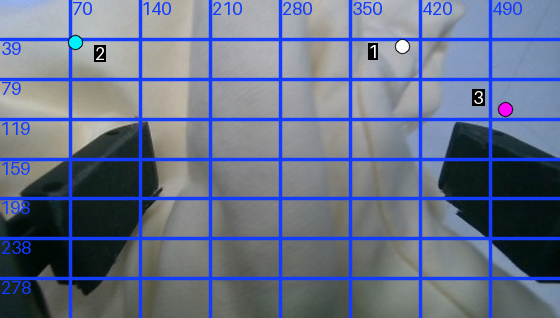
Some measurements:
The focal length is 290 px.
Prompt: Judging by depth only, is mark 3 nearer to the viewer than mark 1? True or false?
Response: false

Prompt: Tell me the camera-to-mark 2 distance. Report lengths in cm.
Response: 9.1

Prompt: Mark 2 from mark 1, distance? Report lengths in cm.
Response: 10.4

